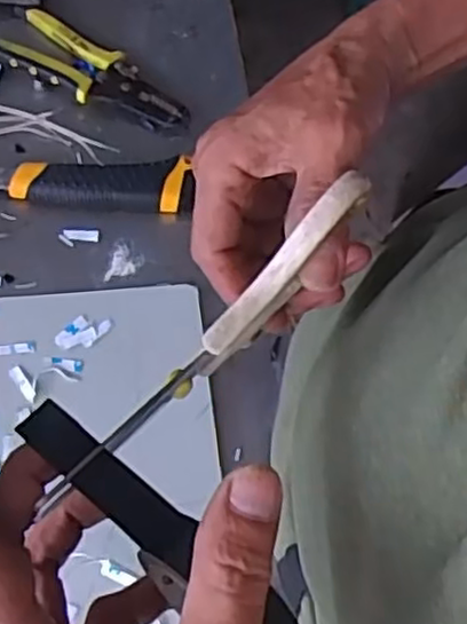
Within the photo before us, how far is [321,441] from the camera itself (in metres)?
0.339

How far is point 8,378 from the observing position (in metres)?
0.502

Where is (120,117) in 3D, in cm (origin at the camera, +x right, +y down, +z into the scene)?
(-8.6, -14.9, 59.2)

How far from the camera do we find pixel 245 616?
0.231 m

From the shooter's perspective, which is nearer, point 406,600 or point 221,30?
point 406,600

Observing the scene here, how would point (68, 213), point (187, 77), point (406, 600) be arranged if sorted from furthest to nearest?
point (187, 77), point (68, 213), point (406, 600)

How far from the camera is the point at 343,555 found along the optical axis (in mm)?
315

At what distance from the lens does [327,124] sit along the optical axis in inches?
12.51

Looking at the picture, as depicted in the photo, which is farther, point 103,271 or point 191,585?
point 103,271

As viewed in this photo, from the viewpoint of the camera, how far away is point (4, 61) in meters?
0.591

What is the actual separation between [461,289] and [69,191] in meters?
0.321

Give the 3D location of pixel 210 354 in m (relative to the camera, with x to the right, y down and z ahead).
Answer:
(-0.009, 0.016, 0.302)

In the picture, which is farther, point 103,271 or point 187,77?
point 187,77

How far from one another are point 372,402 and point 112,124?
363 mm

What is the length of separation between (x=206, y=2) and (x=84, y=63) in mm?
121

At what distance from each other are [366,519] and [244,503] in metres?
0.075

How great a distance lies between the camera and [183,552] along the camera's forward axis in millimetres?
266

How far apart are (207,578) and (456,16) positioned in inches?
10.69

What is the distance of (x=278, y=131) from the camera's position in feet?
1.085

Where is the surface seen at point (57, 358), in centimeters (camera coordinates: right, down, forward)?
(-11.6, 3.1, 51.0)

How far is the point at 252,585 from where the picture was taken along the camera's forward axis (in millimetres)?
236

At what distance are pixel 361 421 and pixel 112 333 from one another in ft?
0.807

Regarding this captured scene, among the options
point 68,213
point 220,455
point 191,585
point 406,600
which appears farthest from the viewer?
point 68,213
